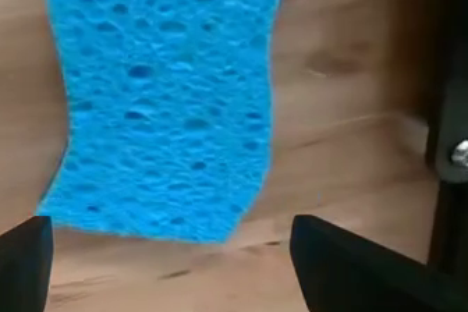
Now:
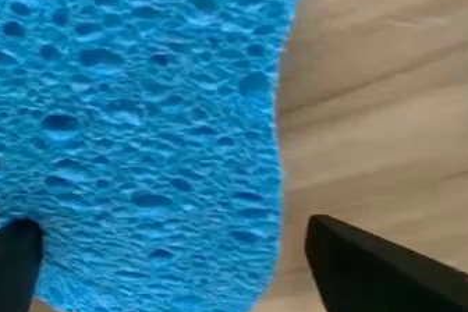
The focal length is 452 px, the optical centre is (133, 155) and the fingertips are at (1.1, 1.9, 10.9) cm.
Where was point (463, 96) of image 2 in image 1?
[287, 91]
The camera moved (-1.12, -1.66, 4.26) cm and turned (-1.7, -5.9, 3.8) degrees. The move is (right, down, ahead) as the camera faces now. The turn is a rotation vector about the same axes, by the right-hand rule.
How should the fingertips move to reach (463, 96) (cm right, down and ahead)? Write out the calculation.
Same point in image 1: (287, 91)
Lens distortion: small
With the camera's turn undone = (287, 91) rotated by (1.7, 5.9, -3.8) degrees = (337, 62)
Parallax in x = 337 - 463 = -126 px
Pixels from centre = 337 - 133 = 204 px
Depth = (focal length · move right - pixels from centre · move ahead) / parallax = (452 · (-1.12) - 204 · 4.26) / (-126) = (-506.24 - 869.04) / (-126) = -1375.28 / (-126) = 10.9 cm
Right of the camera = (x - centre x) · depth / focal length = (463 - 133) · 10.9 / 452 = 8.0 cm
Down from the camera = (y - centre y) · depth / focal length = (96 - 155) · 10.9 / 452 = -1.4 cm
From the fingertips = (right, down, depth) - fingertips = (8.0, -1.4, 10.9) - (1.1, 1.9, 10.9) = (6.9, -3.3, 0.0) cm
Between the fingers? no
